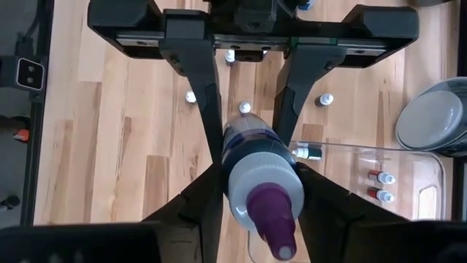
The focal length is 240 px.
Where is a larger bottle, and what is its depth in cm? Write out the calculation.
Pixel: (265, 187)
Endpoints: (228, 197), (298, 178)
Apparent size = sqrt((298 - 228)**2 + (197 - 178)**2) = 73 px
Actual size ~ 2.7 cm
Depth = focal length * actual size / apparent size = 240 * 2.7 / 73 = 8.9 cm
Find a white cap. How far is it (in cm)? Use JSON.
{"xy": [244, 107], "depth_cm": 38.3}
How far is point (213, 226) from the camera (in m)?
0.08
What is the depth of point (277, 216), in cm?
7.5
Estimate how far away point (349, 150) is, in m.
0.42
